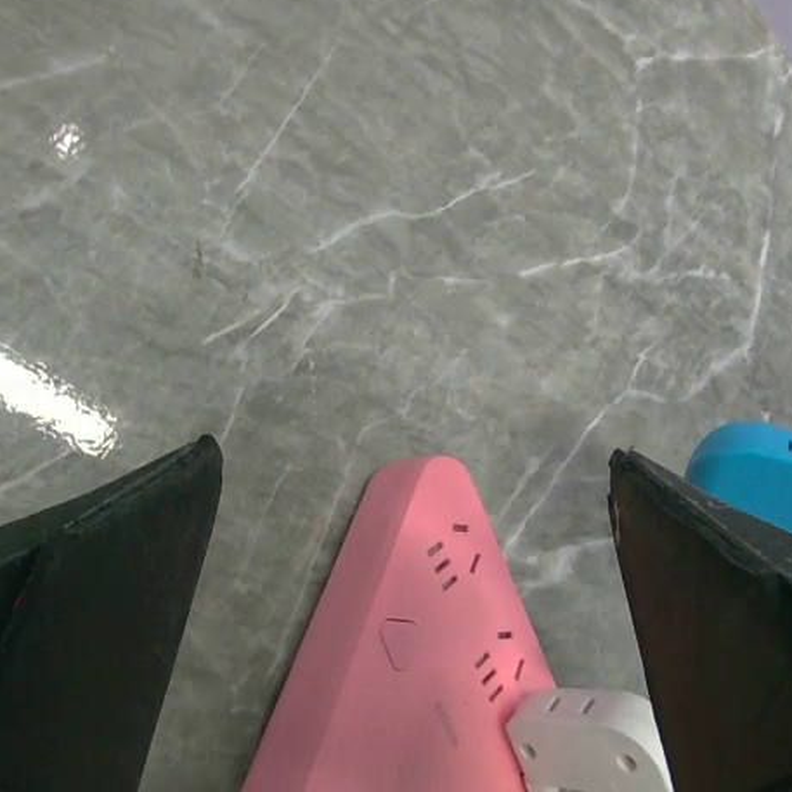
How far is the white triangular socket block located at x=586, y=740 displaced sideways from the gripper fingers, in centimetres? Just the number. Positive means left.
-5.0
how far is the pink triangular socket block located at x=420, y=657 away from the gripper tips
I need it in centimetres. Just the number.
9.3
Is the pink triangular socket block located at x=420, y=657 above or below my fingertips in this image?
below
